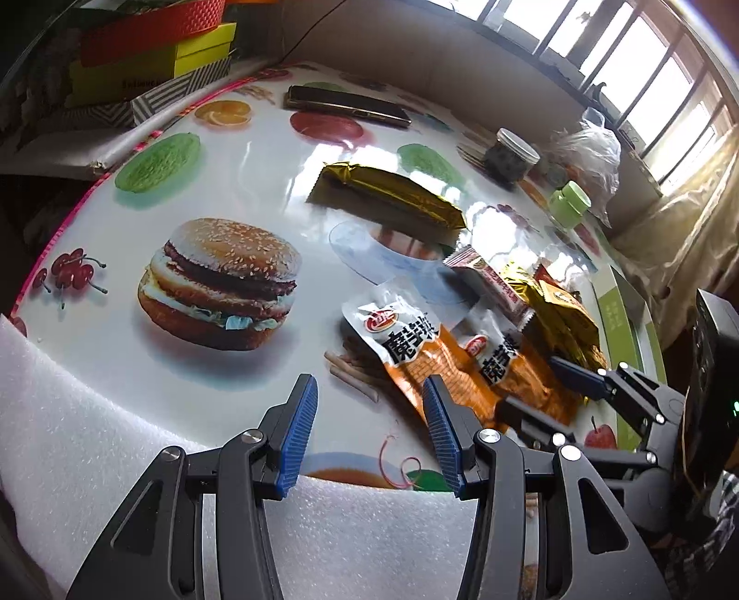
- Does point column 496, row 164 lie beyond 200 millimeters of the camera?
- yep
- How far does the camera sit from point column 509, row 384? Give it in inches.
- Approximately 6.5 inches.
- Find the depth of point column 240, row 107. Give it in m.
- The depth is 0.238 meters.
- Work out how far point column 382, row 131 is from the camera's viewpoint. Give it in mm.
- It's about 289 millimeters away.
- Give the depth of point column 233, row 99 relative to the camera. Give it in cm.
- I'd say 24.6 centimeters.
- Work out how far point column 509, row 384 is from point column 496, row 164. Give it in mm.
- ~313 millimeters
